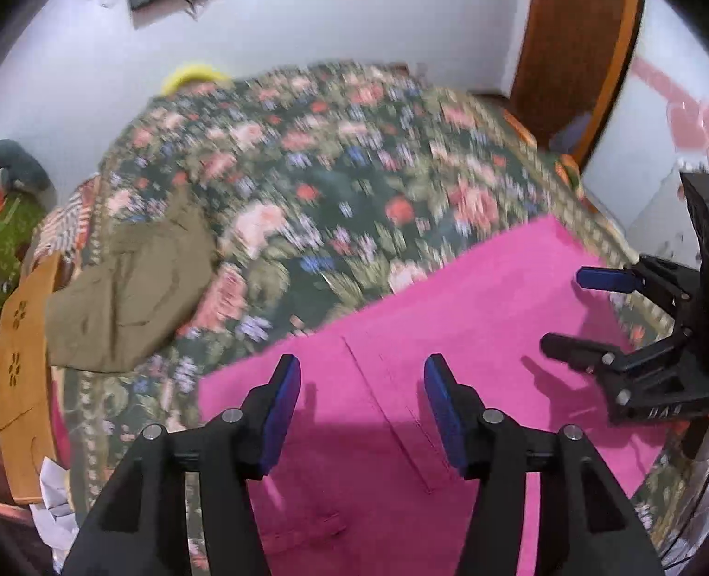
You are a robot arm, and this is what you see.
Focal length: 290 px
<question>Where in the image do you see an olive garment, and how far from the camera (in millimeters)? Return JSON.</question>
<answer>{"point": [128, 287], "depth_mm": 290}</answer>
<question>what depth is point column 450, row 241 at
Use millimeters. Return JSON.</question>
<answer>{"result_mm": 244}</answer>
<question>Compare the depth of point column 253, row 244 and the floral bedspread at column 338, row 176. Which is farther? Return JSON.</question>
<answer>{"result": "floral bedspread at column 338, row 176"}</answer>
